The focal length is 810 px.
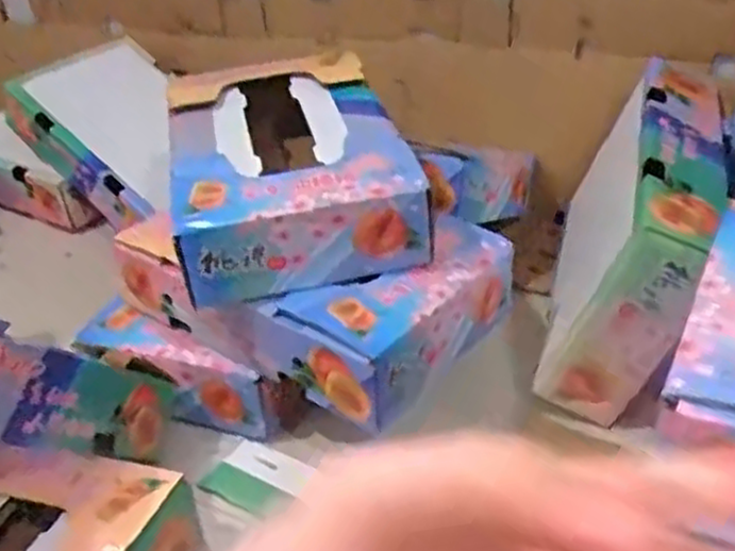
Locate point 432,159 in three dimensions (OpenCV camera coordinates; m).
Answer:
(0.078, -0.140, 0.975)

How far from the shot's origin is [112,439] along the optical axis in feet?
2.719

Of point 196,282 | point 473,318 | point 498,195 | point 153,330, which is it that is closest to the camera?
point 196,282

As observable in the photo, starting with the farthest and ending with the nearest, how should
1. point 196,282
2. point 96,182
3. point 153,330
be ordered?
point 96,182, point 153,330, point 196,282

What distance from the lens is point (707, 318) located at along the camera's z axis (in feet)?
1.843

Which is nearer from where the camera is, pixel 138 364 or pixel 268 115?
pixel 138 364

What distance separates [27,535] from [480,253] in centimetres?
52.3

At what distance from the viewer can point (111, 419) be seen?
0.815m

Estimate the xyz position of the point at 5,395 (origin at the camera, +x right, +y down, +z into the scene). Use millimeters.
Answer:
(-304, 101, 674)

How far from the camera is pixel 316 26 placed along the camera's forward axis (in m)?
1.663

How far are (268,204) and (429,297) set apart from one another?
0.597 feet

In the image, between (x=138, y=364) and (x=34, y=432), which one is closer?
(x=34, y=432)

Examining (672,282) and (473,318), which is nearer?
(672,282)

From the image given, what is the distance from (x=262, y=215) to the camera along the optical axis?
0.783 meters

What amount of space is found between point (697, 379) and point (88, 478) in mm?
561

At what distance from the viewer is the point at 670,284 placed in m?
0.755

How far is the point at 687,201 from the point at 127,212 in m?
0.782

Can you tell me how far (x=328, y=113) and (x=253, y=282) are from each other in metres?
0.228

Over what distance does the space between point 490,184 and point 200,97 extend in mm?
399

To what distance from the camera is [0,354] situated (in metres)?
0.661

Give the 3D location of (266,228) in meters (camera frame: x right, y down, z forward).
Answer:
(-0.099, -0.047, 0.796)

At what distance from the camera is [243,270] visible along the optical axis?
2.627 feet

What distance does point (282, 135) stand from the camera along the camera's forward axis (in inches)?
41.08
